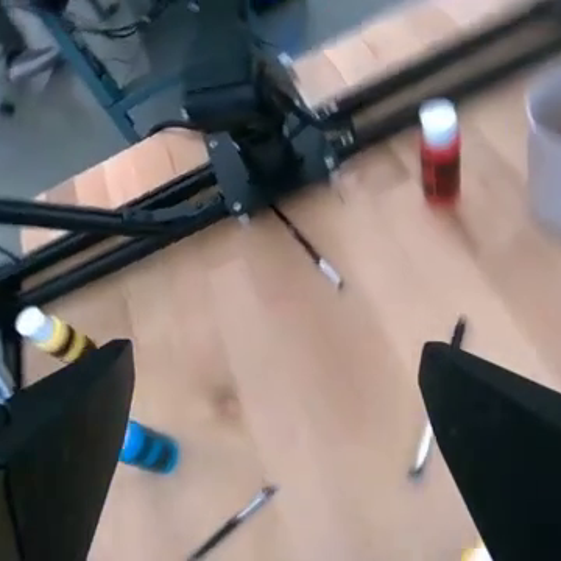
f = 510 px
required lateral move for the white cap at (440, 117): right
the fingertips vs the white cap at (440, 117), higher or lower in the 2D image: lower
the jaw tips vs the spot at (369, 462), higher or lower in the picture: higher
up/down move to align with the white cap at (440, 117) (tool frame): up by 33 millimetres
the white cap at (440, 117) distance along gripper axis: 331 millimetres
